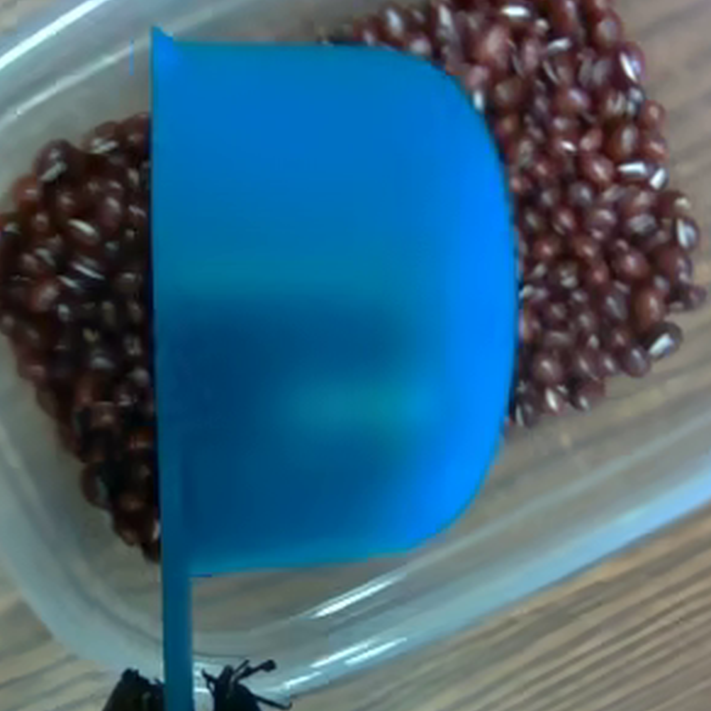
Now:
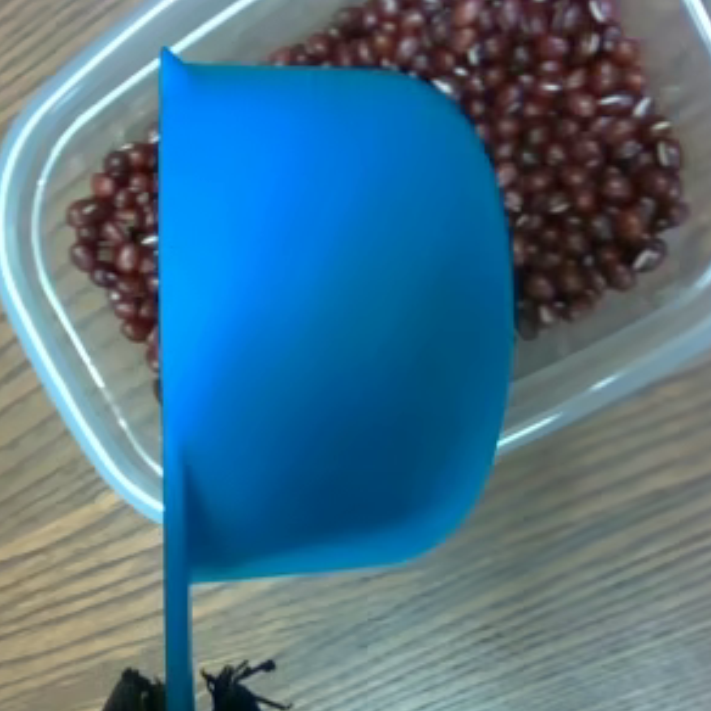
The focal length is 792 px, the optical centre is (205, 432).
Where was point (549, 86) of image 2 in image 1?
[564, 144]
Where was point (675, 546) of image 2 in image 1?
[613, 642]
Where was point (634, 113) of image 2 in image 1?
[651, 185]
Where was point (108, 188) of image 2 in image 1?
[32, 204]
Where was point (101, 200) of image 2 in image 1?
[21, 220]
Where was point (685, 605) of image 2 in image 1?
[619, 703]
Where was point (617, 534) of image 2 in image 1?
[559, 632]
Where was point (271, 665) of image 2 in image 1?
out of view
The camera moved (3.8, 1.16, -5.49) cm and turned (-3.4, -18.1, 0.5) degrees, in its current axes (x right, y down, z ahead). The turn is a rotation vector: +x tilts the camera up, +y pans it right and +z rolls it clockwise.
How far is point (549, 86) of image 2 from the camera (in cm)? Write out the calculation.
Same point in image 1: (564, 144)
Lens distortion: small
Corrected for the turn = (564, 144) rotated by (3.4, 18.1, -0.5) degrees = (944, 7)
Disparity in x = 944 - 549 = 395 px
Pixels from centre = 944 - 205 = 739 px
Depth = (focal length · move right - pixels from centre · move ahead) / disparity = (792 · 3.8 - 739 · (-5.49)) / 395 = (3009.6 - (-4057.11)) / 395 = 7066.71 / 395 = 17.9 cm
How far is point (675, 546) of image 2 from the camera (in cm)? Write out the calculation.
Same point in image 1: (613, 642)
Lens distortion: small
Corrected for the turn = (613, 642) rotated by (3.4, 18.1, -0.5) degrees = (998, 634)
Disparity in x = 998 - 675 = 323 px
Pixels from centre = 998 - 205 = 793 px
Depth = (focal length · move right - pixels from centre · move ahead) / disparity = (792 · 3.8 - 793 · (-5.49)) / 323 = (3009.6 - (-4353.57)) / 323 = 7363.17 / 323 = 22.8 cm
